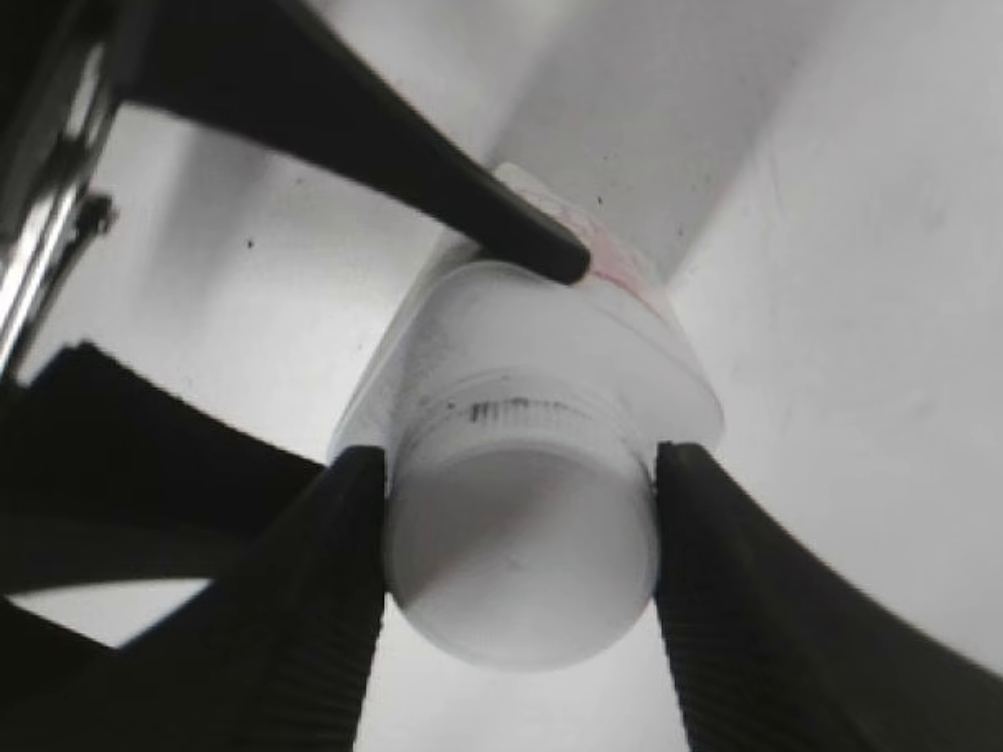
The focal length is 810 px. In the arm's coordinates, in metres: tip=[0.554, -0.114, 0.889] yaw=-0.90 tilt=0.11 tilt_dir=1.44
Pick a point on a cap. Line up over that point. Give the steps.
Cap: pixel (520, 549)
Going straight down, the gripper lands at: (523, 507)
Error right in the picture ≈ 0.000 m
Error up in the picture ≈ 0.002 m
Picture right, in the arm's axes = (cos(yaw), sin(yaw)) = (cos(-0.90), sin(-0.90)) = (0.622, -0.783)
Picture up, in the arm's axes = (-sin(yaw), cos(yaw)) = (0.783, 0.622)
Move = error right × picture right + error up × picture up = 0.000 × (0.622, -0.783) + 0.002 × (0.783, 0.622) = (0.002, 0.001) m
Target = tip + move = (0.554, -0.114) + (0.002, 0.001) = (0.556, -0.113) m
Distance to move = √(0.002² + 0.001²) = 0.002 m
Lined up before moving (within 0.02 m)? 0.002 < 0.02, so yes
